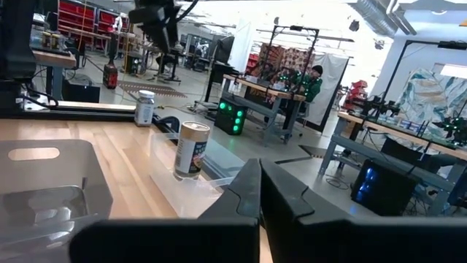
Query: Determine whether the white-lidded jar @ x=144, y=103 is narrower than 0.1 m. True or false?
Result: true
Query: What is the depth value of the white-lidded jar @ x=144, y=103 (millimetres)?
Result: 716 mm
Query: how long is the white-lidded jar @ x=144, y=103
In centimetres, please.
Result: 10.9 cm
